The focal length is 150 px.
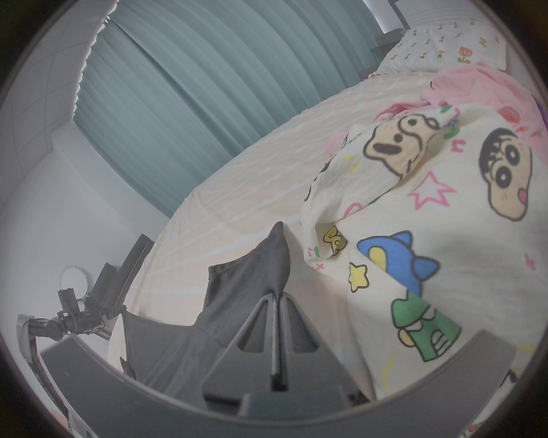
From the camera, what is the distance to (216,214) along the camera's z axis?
40.0 cm

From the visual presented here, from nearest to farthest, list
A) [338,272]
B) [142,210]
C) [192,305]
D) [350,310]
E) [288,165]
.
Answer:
[350,310]
[338,272]
[192,305]
[288,165]
[142,210]

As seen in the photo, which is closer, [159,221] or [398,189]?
[398,189]

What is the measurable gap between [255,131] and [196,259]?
1187 millimetres

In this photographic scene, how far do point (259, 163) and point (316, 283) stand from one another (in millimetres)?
440

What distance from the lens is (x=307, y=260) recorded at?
11.7 centimetres

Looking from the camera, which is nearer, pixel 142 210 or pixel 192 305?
pixel 192 305

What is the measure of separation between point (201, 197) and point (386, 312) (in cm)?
81.8

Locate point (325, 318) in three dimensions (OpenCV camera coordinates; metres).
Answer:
(0.041, 0.079, 0.099)

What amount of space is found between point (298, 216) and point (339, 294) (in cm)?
11.2

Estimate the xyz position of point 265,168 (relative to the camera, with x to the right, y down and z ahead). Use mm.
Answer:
(-25, -145, 408)

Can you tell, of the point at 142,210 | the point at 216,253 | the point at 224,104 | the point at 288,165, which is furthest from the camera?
the point at 142,210

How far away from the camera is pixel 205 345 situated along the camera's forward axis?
12.6 centimetres

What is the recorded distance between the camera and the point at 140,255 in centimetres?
161.3

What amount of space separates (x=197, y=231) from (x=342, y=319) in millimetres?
429

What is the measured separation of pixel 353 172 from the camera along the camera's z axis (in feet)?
0.25

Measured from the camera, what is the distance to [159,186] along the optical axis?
1.68 metres

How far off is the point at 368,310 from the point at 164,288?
0.44m

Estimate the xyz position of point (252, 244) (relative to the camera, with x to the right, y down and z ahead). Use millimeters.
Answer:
(-32, 38, 217)

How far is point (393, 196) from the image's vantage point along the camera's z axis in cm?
6.4

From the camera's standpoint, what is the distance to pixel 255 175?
0.41m

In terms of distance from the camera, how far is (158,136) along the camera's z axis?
3.843ft

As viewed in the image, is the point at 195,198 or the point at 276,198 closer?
the point at 276,198
